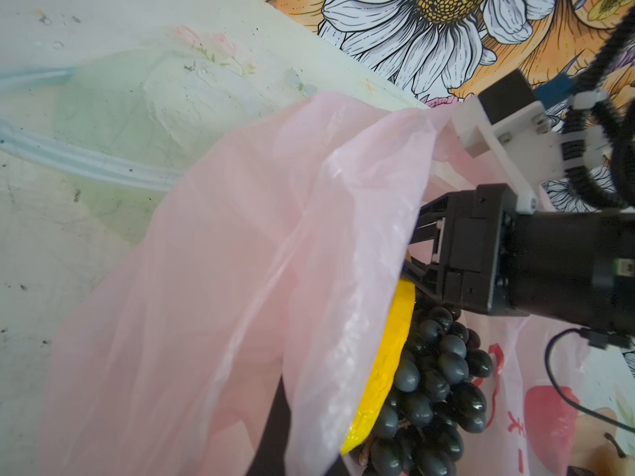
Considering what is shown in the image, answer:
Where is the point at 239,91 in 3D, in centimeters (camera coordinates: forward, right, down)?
(25.5, -7.8, -13.6)

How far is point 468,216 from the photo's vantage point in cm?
15.9

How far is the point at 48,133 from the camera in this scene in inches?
5.91

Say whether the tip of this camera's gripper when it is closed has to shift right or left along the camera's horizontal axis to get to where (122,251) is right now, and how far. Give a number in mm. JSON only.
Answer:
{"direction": "left", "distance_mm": 108}

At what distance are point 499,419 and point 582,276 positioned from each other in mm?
111

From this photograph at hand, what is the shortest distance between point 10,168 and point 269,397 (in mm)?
181

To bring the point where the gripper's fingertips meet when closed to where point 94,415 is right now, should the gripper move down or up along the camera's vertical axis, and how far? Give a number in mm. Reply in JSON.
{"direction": "down", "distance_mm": 28}

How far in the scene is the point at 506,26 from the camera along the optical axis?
17.28 inches

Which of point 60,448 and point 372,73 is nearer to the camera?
point 60,448

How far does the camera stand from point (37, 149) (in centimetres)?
14.4

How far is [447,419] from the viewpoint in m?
0.180

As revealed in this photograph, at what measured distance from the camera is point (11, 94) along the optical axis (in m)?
0.146

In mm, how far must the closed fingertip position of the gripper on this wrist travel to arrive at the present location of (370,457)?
111

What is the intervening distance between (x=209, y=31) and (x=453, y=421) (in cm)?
37.6

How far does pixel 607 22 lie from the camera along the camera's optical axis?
453mm

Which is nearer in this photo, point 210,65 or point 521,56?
point 210,65

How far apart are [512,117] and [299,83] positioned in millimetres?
231

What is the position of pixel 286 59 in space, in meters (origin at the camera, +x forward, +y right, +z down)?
(0.323, -0.039, -0.207)

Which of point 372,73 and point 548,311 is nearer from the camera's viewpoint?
point 548,311

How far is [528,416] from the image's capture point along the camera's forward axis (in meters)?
0.206

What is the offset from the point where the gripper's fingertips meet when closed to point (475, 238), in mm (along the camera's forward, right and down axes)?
(58, 94, -48)

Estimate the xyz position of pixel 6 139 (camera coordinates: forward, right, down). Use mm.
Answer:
(137, -176, -52)

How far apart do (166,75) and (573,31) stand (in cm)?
62.7

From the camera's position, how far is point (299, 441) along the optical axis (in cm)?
6.6

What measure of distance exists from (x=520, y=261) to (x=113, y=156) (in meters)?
0.252

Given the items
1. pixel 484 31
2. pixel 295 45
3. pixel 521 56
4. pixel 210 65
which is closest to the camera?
pixel 210 65

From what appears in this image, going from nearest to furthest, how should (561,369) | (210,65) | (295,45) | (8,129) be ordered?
(8,129), (561,369), (210,65), (295,45)
